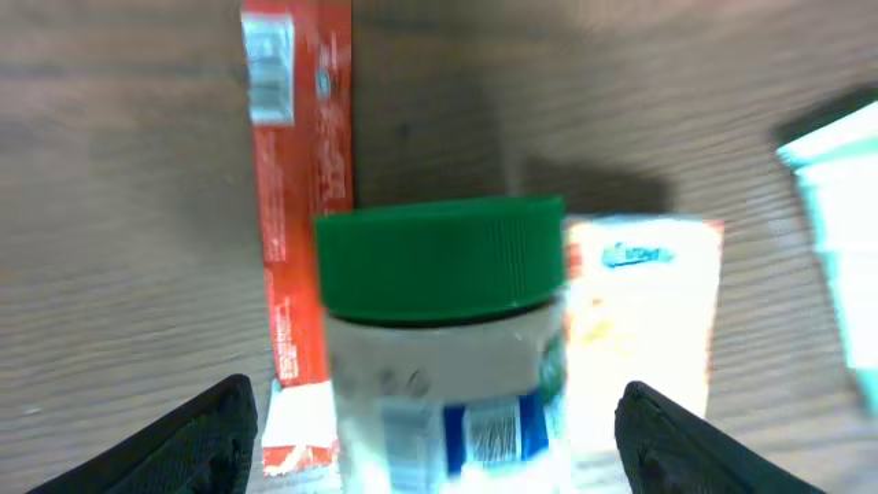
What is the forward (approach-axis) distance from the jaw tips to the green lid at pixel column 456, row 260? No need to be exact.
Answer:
1 centimeter
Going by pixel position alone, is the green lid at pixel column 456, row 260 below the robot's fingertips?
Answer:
no
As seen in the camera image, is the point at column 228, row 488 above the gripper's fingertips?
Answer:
no
